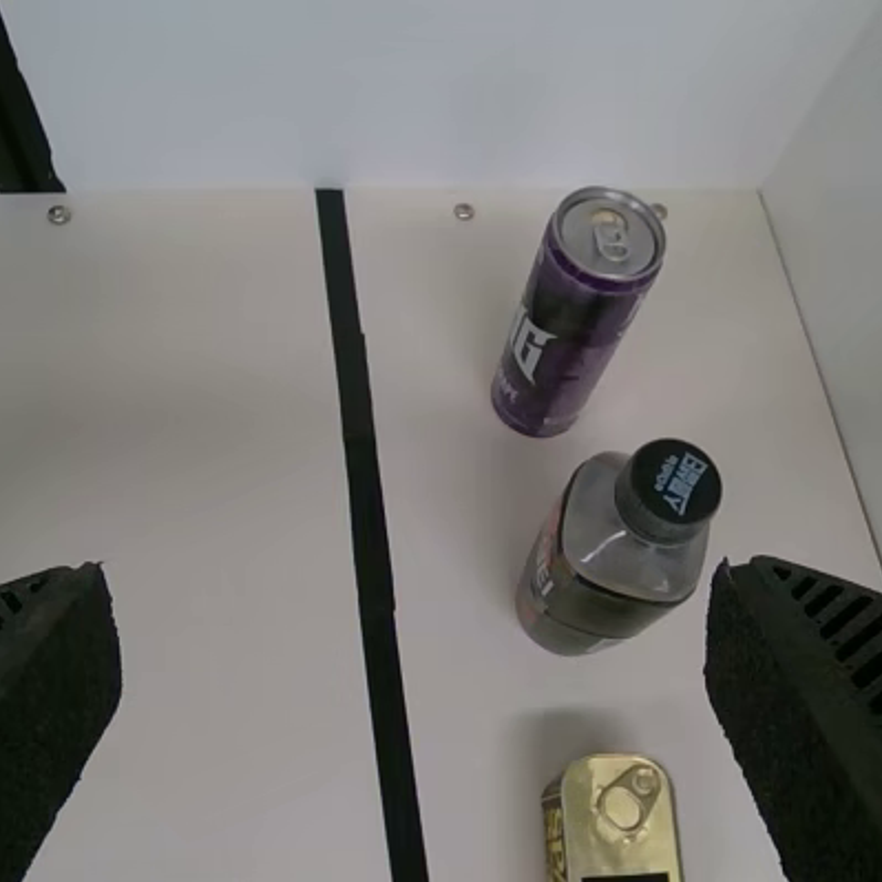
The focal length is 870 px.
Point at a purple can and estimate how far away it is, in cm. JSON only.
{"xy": [597, 264], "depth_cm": 39.7}
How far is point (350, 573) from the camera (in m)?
0.479
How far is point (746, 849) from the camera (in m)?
0.457
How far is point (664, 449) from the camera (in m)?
0.347
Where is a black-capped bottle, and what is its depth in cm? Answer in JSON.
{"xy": [622, 542], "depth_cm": 36.3}
